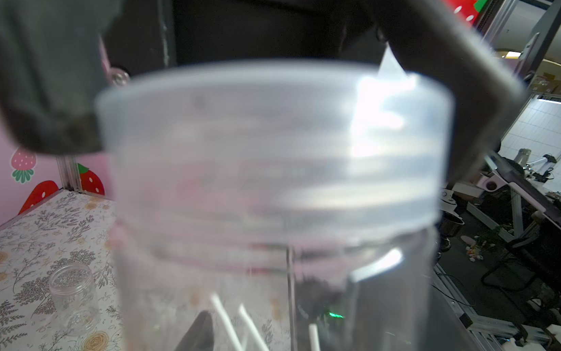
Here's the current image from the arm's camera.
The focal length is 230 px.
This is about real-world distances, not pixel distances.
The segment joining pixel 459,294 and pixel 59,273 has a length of 43.4 in.
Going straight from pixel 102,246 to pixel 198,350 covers 25.1 in.
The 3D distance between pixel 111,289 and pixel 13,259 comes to 8.7 in.
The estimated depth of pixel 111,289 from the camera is 17.9 in.
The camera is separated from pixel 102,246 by 21.3 in.
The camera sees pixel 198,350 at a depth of 2.8 in.
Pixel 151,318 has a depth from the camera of 5.9 in.
